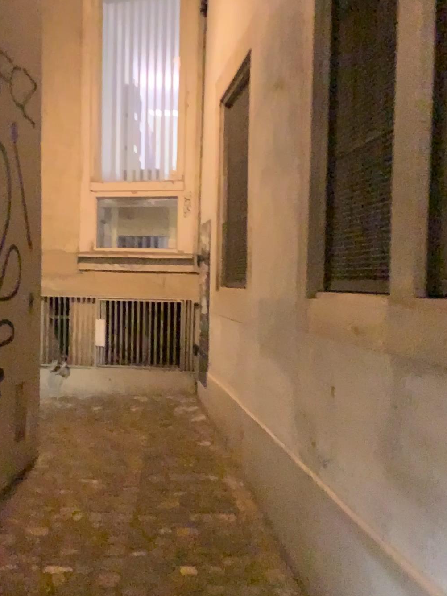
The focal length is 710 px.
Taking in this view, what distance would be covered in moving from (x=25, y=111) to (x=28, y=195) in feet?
1.39

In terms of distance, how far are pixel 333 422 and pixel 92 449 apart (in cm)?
216

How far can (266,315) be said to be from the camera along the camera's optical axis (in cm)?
331

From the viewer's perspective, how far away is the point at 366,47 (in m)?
2.26

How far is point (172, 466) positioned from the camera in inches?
151

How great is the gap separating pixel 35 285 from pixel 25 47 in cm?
124

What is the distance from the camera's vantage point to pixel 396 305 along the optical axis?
6.01 ft

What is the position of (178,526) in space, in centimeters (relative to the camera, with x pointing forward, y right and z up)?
(306, -19, -99)

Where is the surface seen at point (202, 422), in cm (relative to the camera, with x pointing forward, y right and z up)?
(472, -14, -83)

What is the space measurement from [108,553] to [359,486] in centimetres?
122

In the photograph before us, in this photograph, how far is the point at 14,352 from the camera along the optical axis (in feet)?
11.6

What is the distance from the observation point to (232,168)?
4.89 m

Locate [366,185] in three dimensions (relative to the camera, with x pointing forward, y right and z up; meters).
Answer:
(2.22, 0.45, 0.35)

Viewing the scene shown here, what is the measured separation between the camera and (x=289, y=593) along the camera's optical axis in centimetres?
251

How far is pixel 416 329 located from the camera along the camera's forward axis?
1.70 m

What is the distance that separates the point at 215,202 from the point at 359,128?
266 centimetres

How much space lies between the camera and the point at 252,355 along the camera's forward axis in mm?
3597
